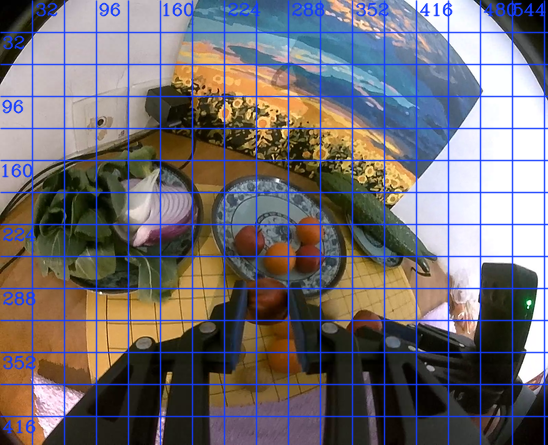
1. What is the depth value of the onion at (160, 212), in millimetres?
about 157 mm
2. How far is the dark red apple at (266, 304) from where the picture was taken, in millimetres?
about 118 mm
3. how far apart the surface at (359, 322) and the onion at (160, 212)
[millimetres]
about 188 mm
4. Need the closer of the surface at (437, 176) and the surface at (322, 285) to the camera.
the surface at (322, 285)
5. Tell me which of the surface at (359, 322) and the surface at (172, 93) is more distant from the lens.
the surface at (172, 93)
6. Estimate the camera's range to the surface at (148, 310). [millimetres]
about 156 mm
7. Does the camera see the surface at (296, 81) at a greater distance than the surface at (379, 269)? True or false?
false
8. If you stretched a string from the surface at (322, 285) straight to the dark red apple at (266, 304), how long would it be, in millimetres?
about 127 mm
